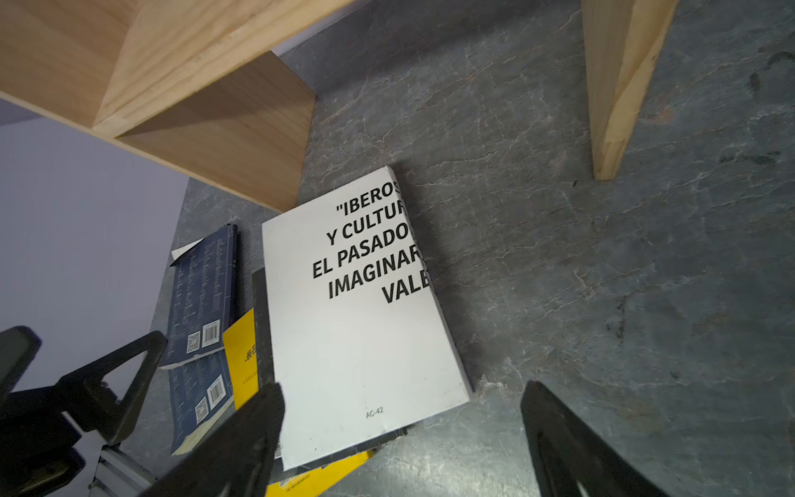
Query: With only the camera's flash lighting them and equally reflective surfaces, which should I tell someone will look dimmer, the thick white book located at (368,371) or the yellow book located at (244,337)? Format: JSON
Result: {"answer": "the yellow book"}
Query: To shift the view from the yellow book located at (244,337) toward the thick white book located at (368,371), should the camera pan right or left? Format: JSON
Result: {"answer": "right"}
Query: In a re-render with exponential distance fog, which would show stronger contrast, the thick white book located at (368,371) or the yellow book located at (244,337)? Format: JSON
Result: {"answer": "the thick white book"}
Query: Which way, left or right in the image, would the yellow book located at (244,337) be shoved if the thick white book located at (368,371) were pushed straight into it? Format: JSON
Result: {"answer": "left"}
